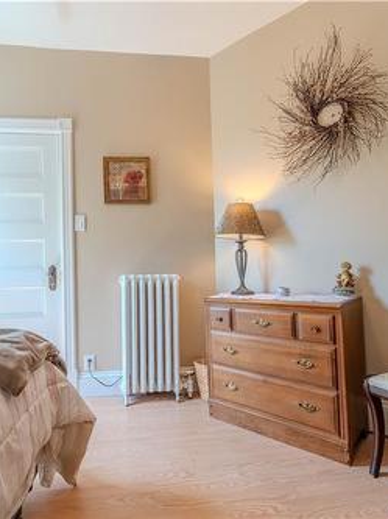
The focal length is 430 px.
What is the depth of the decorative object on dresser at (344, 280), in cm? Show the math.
Edges: (347, 261), (344, 295)
Physical size ≈ 19.3 cm
Size in pixels = √((347 − 344)² + (295 − 261)²) = 34 px
Depth = focal length × physical size ÷ size in pixels = 430 × 19.3 ÷ 34 = 244.1 cm
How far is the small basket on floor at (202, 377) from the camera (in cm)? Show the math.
Edges: (199, 360), (206, 400)
Physical size ≈ 28.5 cm
Size in pixels = √((206 − 199)² + (400 − 360)²) = 41 px
Depth = focal length × physical size ÷ size in pixels = 430 × 28.5 ÷ 41 = 298.9 cm
